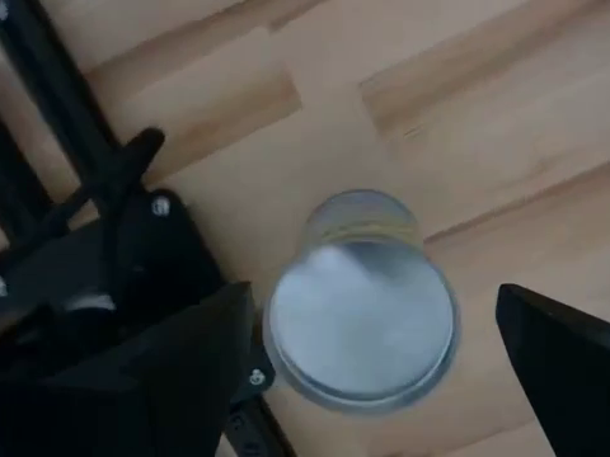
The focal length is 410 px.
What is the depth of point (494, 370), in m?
0.254
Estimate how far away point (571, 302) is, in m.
0.240
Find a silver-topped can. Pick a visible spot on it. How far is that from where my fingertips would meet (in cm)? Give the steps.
Where the fingertips would meet: pixel (383, 304), depth ≈ 11.0 cm
Silver-topped can: pixel (361, 316), depth ≈ 13.9 cm
Forward = object depth - fingertip depth = 13.9 - 11.0 = 2.9 cm
Right of the fingertips ≈ -0.5 cm
Down from the fingertips ≈ 0.9 cm
Total distance = sqrt(forward^2 + right^2 + down^2) = sqrt(2.9^2 + (-0.5)^2 + 0.9^2) = 3.1 cm
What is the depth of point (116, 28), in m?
0.214
